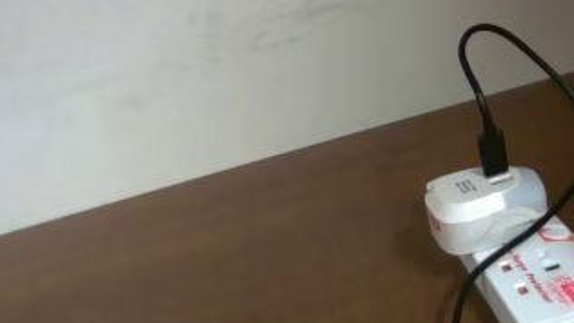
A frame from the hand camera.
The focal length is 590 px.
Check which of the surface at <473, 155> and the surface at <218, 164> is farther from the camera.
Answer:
The surface at <218, 164>
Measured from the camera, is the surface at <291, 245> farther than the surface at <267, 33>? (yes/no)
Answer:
No
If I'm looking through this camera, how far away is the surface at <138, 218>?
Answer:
Around 0.583 m
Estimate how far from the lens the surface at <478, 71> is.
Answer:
Around 0.619 m
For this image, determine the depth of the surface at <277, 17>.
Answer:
Around 0.575 m
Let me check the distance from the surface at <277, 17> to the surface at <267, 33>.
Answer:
Around 0.018 m
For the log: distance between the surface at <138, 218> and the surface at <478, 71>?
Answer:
Around 0.379 m
